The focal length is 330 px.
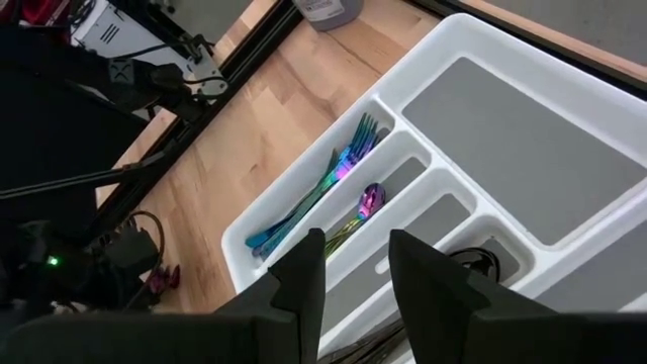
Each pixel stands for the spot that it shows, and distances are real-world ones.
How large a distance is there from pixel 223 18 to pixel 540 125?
9.060 ft

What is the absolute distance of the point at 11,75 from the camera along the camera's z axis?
1236 millimetres

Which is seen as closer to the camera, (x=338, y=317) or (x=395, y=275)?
(x=395, y=275)

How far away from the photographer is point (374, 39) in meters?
0.46

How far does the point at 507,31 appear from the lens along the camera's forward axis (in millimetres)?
340

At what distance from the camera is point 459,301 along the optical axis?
61 mm

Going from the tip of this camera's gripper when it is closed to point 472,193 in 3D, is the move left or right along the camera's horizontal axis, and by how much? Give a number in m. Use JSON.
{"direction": "right", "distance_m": 0.116}

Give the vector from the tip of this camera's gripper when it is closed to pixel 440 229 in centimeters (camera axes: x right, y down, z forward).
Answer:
(10.2, 2.5, 21.0)

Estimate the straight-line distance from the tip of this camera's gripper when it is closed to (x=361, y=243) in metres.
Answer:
0.23

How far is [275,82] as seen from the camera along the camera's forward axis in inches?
21.57

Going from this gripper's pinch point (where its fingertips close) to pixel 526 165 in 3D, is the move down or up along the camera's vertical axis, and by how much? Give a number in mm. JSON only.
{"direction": "up", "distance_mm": 36}

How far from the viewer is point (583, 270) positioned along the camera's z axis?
25.1 centimetres

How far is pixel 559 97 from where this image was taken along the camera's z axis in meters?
0.29

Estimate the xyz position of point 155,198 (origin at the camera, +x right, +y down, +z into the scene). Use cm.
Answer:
(-32.9, 2.7, 63.1)

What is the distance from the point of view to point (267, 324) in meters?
0.04

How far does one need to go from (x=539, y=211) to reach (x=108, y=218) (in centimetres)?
75.3

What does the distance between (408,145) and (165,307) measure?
0.44 m

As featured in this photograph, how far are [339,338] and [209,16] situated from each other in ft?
9.87

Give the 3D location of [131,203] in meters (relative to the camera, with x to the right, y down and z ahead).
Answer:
(-0.390, 0.039, 0.657)

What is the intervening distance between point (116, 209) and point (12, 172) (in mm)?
773

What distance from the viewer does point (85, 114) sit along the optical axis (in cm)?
142.9

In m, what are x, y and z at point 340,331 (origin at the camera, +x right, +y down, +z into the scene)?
(0.015, 0.144, 0.320)

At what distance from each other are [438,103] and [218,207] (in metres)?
0.36

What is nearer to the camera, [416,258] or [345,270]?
[416,258]

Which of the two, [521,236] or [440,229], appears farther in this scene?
[440,229]

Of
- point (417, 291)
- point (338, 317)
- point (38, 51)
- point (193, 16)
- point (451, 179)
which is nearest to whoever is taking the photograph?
point (417, 291)

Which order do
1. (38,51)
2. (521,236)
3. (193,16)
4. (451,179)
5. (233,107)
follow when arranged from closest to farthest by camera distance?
(521,236), (451,179), (38,51), (233,107), (193,16)
